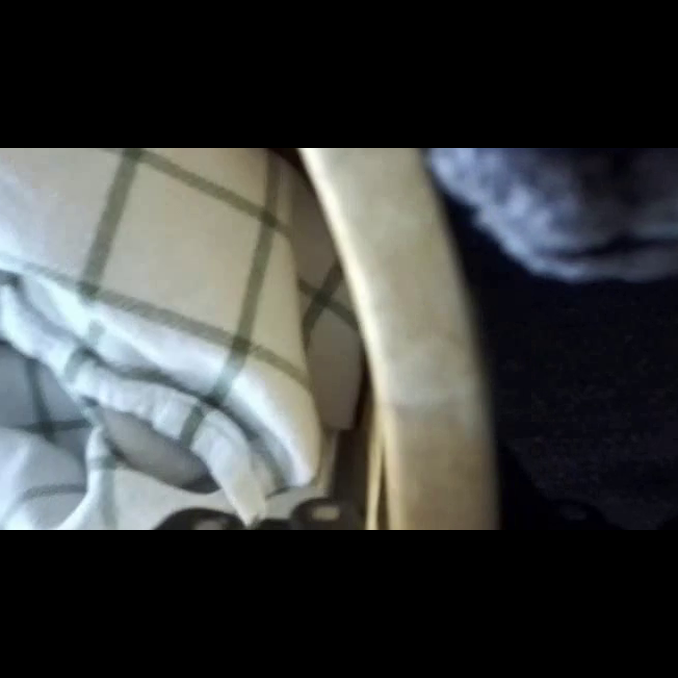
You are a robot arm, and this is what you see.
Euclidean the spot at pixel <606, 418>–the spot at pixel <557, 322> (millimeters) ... 33
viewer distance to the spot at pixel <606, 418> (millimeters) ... 239
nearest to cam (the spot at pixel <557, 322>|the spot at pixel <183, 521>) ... spot at pixel <183, 521>
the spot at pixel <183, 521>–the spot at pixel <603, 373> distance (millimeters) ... 159
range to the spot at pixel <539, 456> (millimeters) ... 252
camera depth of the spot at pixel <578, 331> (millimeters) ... 240
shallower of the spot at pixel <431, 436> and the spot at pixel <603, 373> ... spot at pixel <431, 436>
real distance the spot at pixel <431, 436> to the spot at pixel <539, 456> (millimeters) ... 154
